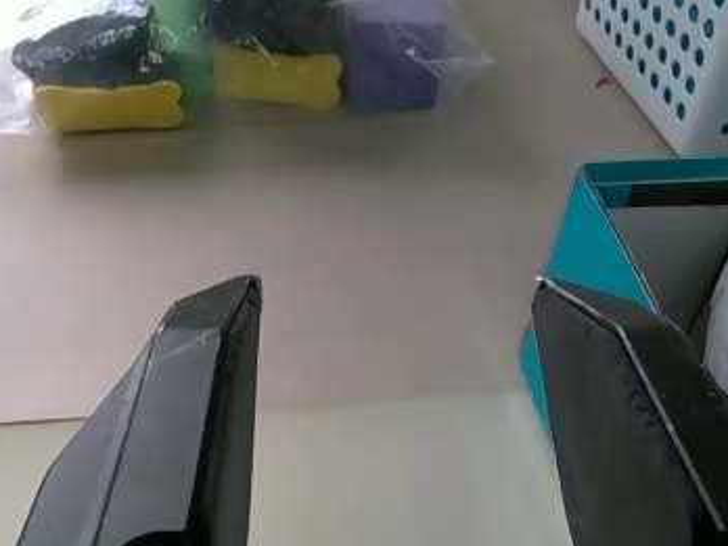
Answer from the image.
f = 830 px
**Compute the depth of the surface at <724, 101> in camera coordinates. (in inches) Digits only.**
15.3

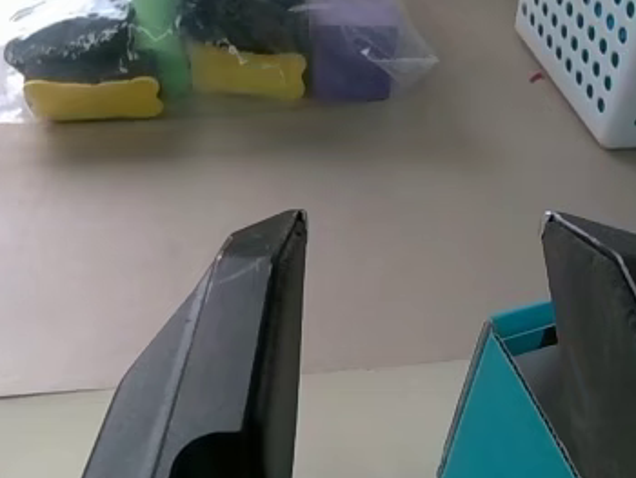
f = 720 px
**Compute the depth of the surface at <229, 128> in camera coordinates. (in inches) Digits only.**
15.8

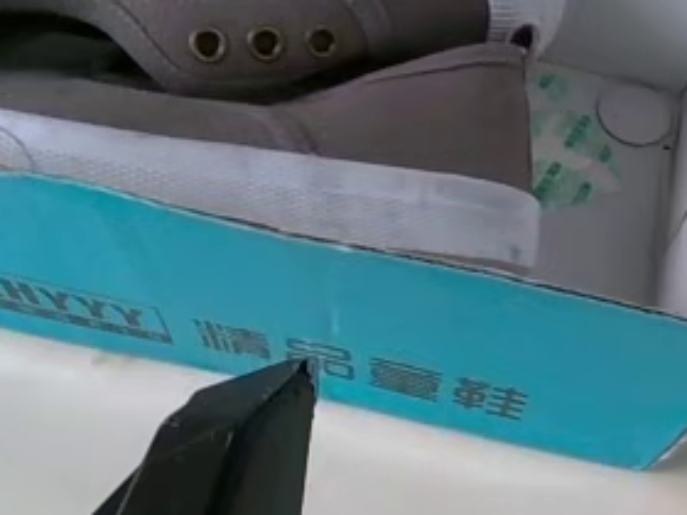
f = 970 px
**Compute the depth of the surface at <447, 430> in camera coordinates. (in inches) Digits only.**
9.4

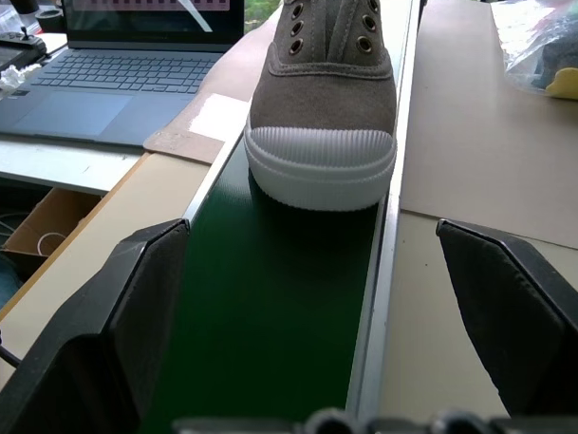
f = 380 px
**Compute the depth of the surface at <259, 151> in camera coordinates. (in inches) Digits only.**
6.2

